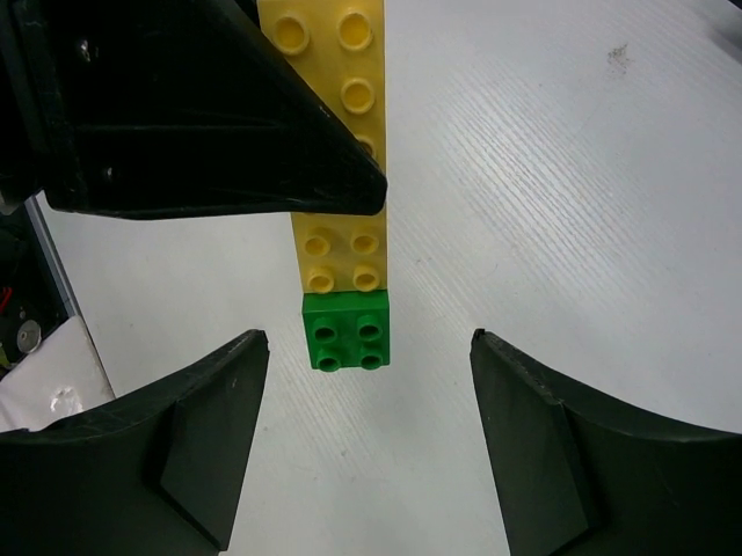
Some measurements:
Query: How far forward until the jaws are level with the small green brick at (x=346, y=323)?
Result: Around 1.0 centimeters.
